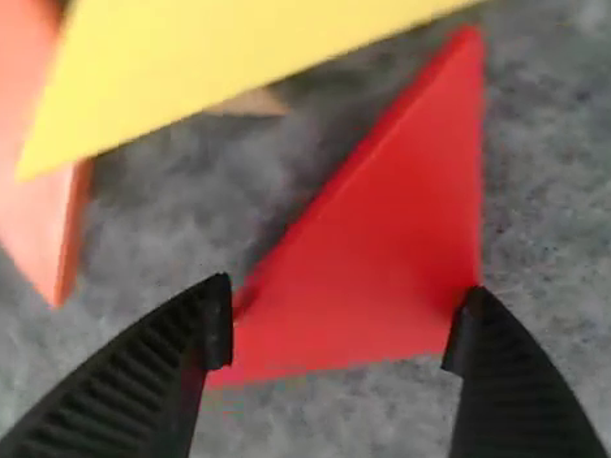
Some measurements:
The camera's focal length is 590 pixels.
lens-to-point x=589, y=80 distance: 11.8 centimeters
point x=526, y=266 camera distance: 13.8 centimeters
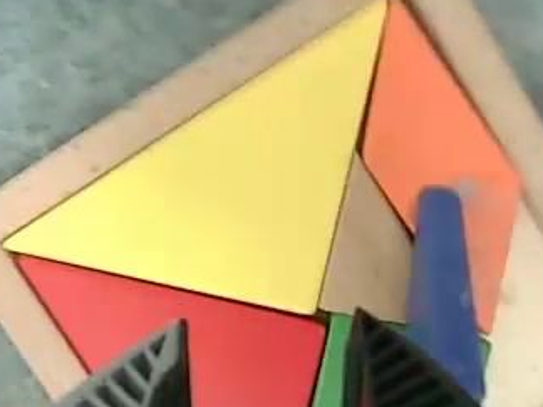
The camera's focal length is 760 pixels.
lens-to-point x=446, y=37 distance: 13.7 centimeters
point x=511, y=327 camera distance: 15.1 centimeters
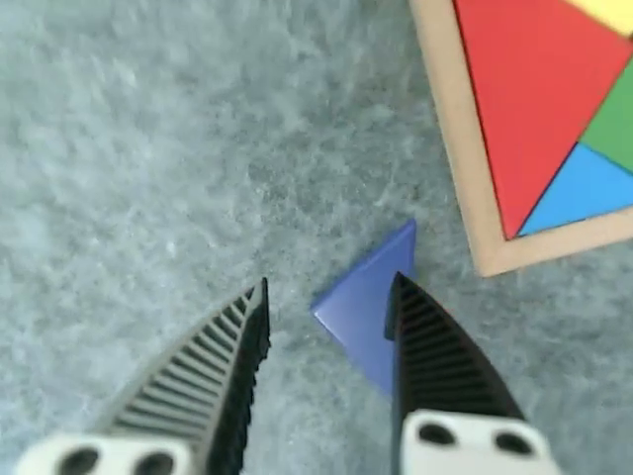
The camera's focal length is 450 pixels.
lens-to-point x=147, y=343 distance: 15.6 centimeters
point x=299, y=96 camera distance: 13.6 centimeters
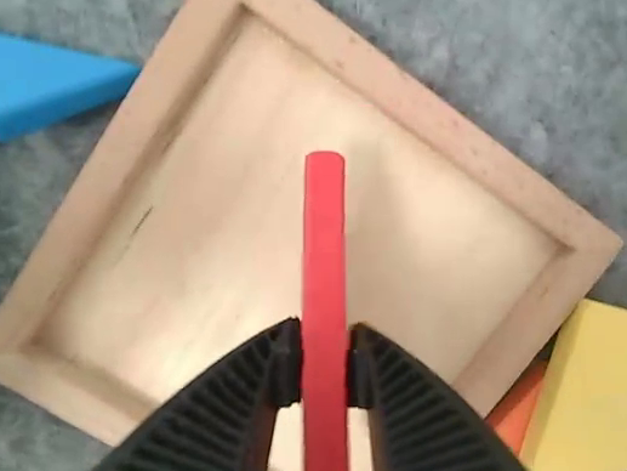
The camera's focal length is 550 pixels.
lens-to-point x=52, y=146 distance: 14.6 centimeters
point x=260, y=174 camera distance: 14.6 centimeters
